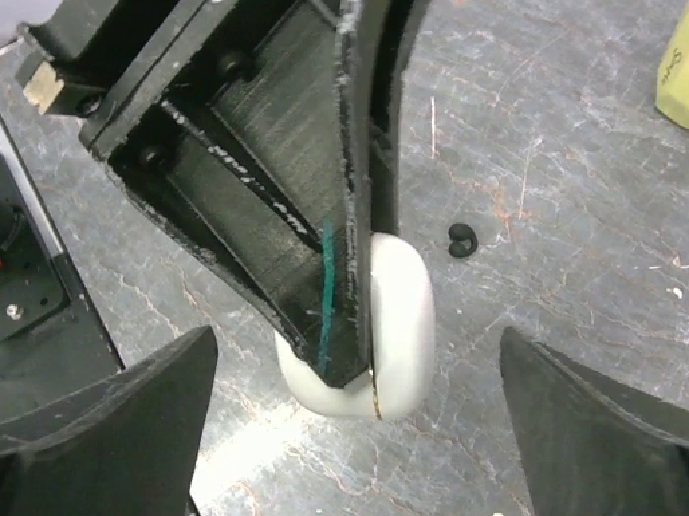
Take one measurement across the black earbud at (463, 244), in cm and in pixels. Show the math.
True span ≈ 2.5 cm
Endpoints: (463, 224), (463, 258)
Apparent span = 258 - 224 = 34 px
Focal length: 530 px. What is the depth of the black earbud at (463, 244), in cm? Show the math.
Depth = focal length * true span / apparent span = 530 * 2.5 / 34 = 39.0 cm
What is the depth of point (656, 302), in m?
0.368
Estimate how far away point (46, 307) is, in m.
0.392
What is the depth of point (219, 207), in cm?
13.0
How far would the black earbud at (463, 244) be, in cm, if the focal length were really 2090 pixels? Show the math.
Depth = focal length * true span / apparent span = 2090 * 2.5 / 34 = 153.7 cm
